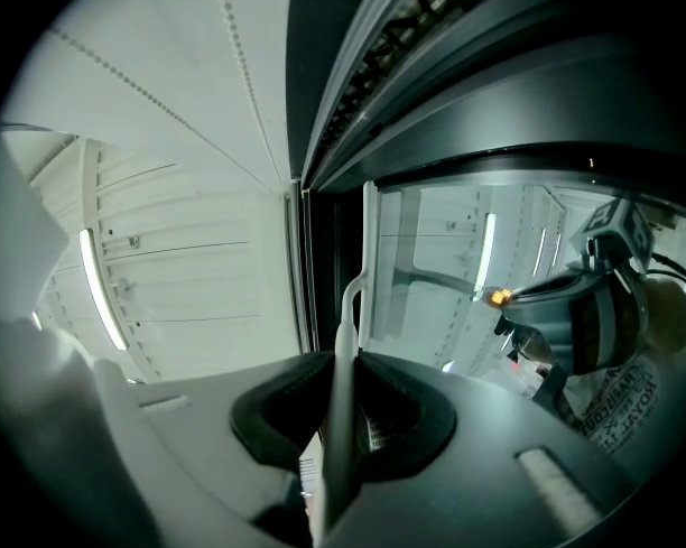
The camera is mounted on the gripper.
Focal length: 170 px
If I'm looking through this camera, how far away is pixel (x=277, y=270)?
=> ~1.18 metres
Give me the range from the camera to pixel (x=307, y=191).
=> ~0.34 metres
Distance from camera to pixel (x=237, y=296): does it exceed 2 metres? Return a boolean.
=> False
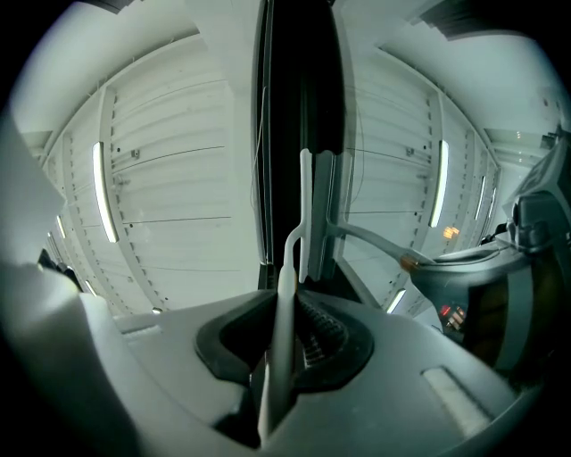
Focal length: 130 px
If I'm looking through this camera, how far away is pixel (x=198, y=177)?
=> ~1.18 metres
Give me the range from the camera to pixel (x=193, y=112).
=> ~0.94 metres
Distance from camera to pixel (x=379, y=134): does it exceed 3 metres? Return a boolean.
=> False
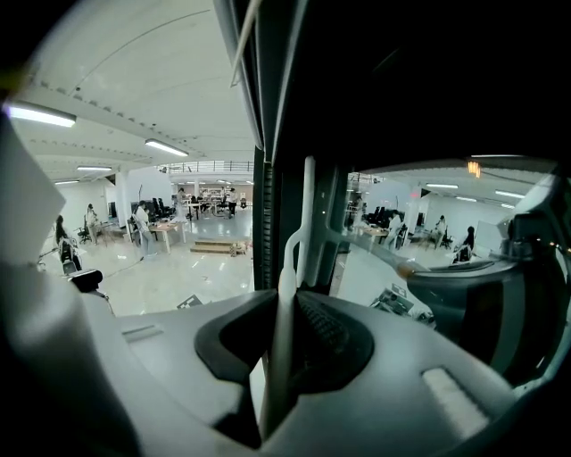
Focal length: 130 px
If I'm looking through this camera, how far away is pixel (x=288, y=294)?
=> ~0.11 metres
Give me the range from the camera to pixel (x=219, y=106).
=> ~1.33 metres
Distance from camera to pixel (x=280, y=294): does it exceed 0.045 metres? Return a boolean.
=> True
